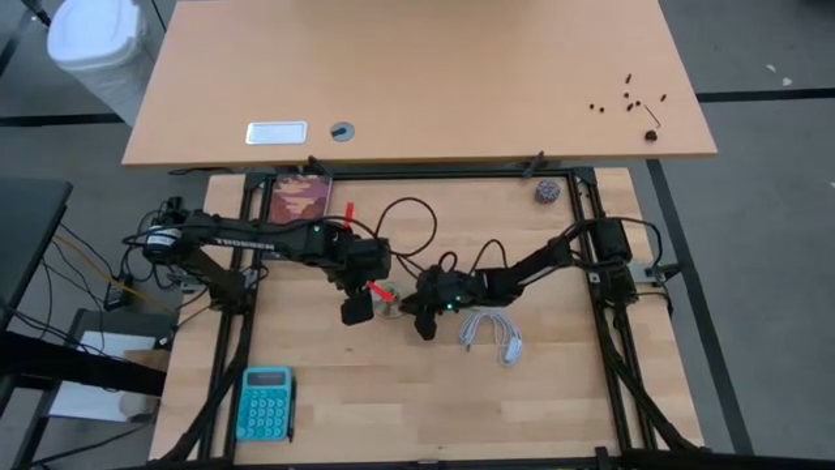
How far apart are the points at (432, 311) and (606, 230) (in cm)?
41.0
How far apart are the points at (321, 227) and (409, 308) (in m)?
0.36
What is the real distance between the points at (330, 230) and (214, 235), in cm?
17.8
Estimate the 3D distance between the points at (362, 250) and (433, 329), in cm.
30.2
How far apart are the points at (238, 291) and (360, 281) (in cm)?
30.4
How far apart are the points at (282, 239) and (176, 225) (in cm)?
18.8
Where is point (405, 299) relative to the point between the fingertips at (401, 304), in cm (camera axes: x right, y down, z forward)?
0.9, -1.3, 0.0
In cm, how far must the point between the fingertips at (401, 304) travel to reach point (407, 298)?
2.3
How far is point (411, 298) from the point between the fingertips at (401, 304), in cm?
3.1
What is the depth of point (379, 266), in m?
0.72
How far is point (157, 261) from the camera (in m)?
0.68
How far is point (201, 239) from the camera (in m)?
0.65
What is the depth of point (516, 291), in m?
0.85
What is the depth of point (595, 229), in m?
0.72
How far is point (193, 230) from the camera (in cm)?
63.9
